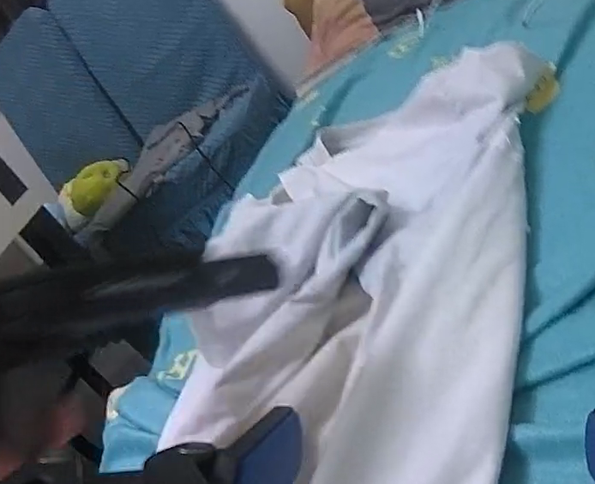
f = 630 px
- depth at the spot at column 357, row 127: 65.7 cm
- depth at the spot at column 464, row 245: 34.5 cm
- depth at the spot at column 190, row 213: 120.2 cm
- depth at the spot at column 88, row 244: 124.2 cm
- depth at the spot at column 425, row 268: 34.7 cm
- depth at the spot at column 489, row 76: 44.9 cm
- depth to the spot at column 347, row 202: 41.7 cm
